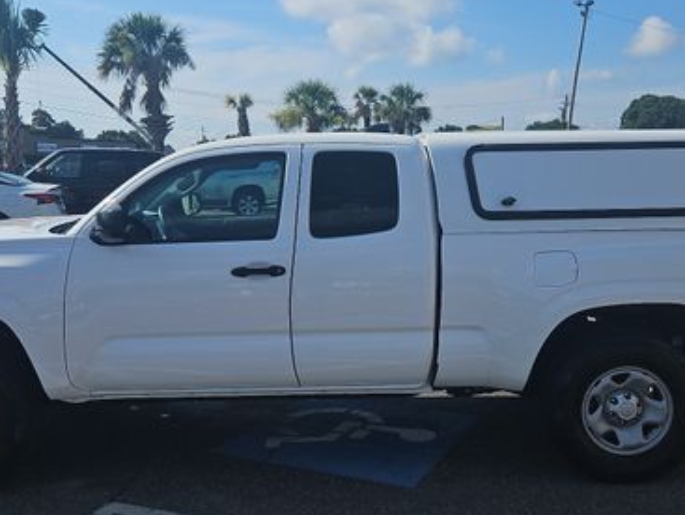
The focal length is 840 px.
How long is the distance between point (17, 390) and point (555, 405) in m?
2.80

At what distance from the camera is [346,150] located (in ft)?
15.0

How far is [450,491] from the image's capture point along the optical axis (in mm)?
4394

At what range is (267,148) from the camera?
4569 mm

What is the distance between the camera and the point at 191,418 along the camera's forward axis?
5714 millimetres

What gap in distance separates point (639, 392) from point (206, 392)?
228cm

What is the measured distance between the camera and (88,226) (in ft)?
14.6

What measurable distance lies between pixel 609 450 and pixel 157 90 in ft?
117

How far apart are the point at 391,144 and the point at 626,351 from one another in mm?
1648

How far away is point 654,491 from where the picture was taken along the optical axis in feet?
14.3

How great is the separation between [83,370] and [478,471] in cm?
221

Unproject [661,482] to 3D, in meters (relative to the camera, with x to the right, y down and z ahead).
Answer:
(1.69, 1.19, 4.47)

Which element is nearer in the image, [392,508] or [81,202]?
[392,508]

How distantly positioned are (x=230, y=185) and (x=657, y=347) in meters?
2.41

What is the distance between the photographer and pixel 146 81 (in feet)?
123

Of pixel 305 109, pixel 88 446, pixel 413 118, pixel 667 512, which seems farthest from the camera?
pixel 413 118

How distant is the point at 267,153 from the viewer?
14.9 ft

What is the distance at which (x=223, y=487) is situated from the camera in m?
4.48

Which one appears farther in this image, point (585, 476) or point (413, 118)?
point (413, 118)

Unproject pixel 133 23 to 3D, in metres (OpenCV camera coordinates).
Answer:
(-9.27, -10.39, 37.14)

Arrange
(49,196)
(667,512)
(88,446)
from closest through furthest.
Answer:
(667,512), (88,446), (49,196)

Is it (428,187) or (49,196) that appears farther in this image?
(49,196)

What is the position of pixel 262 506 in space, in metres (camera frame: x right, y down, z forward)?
(-0.40, 1.25, 4.23)
